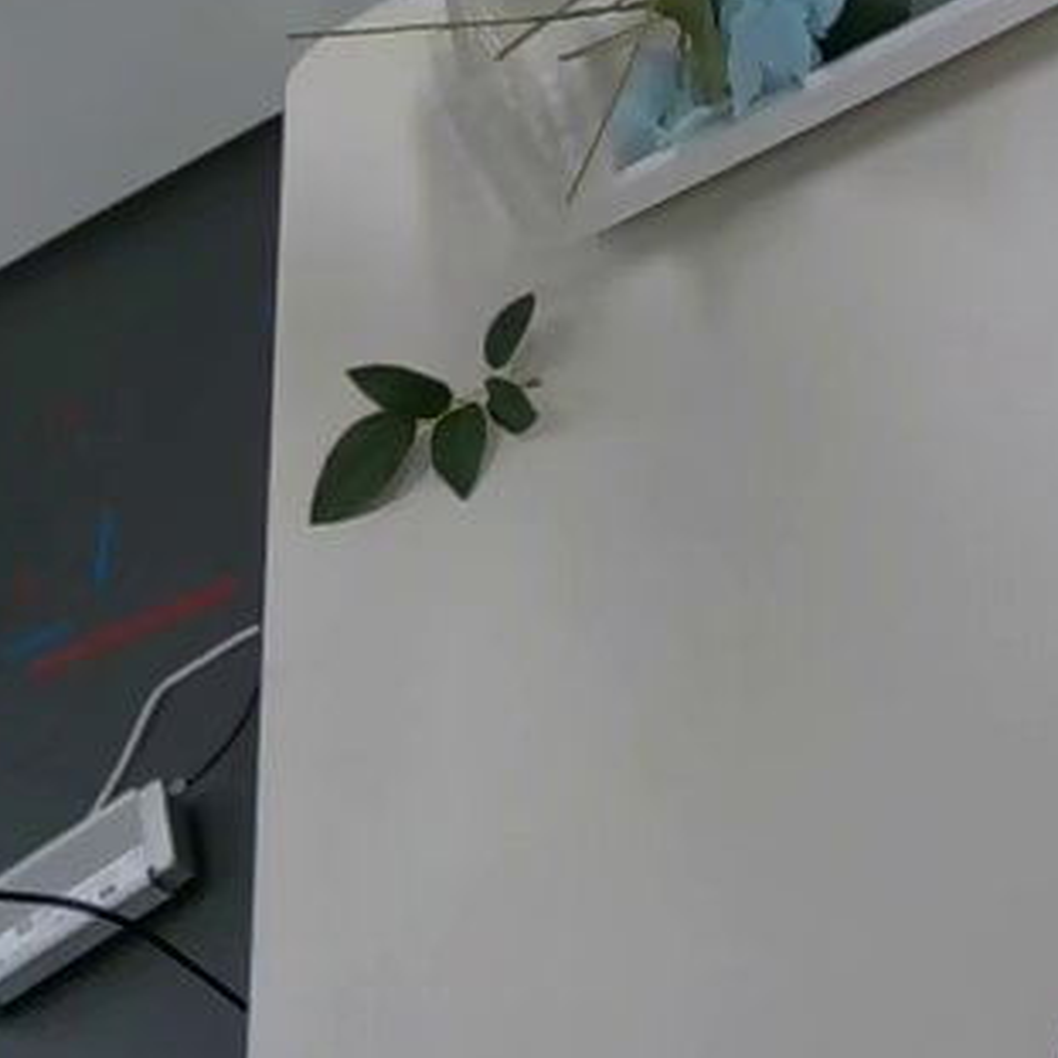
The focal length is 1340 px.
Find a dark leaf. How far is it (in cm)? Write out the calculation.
Position in the image: (365, 460)
Endpoints: (335, 521), (390, 411)
Apparent size = √((390 - 335)² + (521 - 411)²) = 123 px
True size ≈ 6.4 cm
Distance = focal length · true size / apparent size = 1340 · 6.4 / 123 = 69.7 cm
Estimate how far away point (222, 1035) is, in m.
1.479
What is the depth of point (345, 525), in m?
0.690
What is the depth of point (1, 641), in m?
2.190
